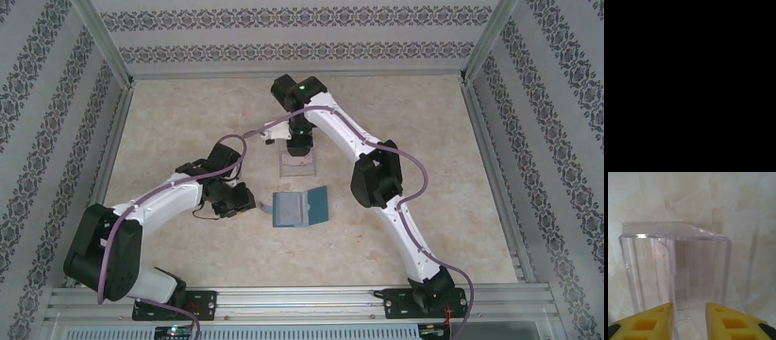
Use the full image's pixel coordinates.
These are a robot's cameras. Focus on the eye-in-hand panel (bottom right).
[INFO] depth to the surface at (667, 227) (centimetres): 12.7
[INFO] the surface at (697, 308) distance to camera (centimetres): 16.6
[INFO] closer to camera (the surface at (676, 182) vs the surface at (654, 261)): surface at (676, 182)
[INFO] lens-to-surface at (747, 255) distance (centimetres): 14.7
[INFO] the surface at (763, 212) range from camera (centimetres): 13.3
